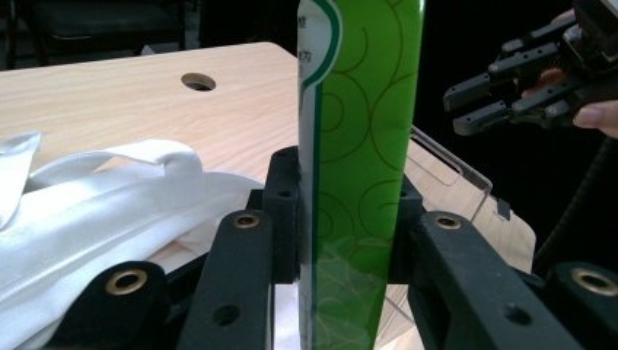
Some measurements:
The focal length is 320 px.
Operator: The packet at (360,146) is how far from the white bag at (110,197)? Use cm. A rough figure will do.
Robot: 18
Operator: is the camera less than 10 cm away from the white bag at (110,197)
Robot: no
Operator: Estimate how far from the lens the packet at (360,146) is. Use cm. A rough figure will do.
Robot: 7
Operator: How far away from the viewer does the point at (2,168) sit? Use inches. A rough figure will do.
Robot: 8
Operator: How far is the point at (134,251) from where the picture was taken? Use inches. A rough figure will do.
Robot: 8
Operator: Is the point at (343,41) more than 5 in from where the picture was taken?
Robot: no
